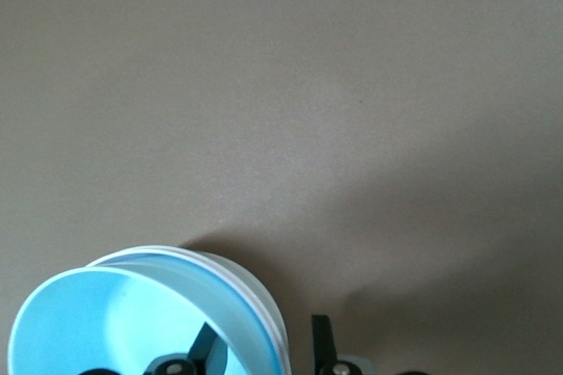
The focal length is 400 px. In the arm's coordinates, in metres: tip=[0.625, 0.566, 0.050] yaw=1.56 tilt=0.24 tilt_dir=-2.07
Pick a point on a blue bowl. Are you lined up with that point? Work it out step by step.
Blue bowl: at (107, 336)
Where the gripper would land: (270, 338)
Gap right in the picture: about -0.090 m
Gap up in the picture: about -0.011 m
Picture right, in the arm's axes = (cos(yaw), sin(yaw)) = (cos(1.56), sin(1.56)) = (0.011, 1.000)
Picture up, in the arm's axes = (-sin(yaw), cos(yaw)) = (-1.000, 0.011)
Move = gap right * picture right + gap up * picture up = -0.090 * (0.011, 1.000) + (-0.011) * (-1.000, 0.011) = (0.010, -0.090) m
New position = tip + move = (0.625, 0.566) + (0.010, -0.090) = (0.635, 0.476) m
Distance to move = sqrt(0.010^2 + (-0.090)^2) = 0.091 m
Lined up (within 0.02 m)? 0.091 >= 0.02, so no
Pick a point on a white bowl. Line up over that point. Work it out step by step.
White bowl: at (234, 279)
Where the gripper would land: (270, 338)
Gap right in the picture: about -0.019 m
Gap up in the picture: about 0.021 m
Picture right, in the arm's axes = (cos(yaw), sin(yaw)) = (cos(1.56), sin(1.56)) = (0.011, 1.000)
Picture up, in the arm's axes = (-sin(yaw), cos(yaw)) = (-1.000, 0.011)
Move = gap right * picture right + gap up * picture up = -0.019 * (0.011, 1.000) + 0.021 * (-1.000, 0.011) = (-0.021, -0.019) m
New position = tip + move = (0.625, 0.566) + (-0.021, -0.019) = (0.604, 0.547) m
Distance to move = sqrt((-0.021)^2 + (-0.019)^2) = 0.028 m
Already lined up (within 0.02 m)? 0.028 >= 0.02, so no
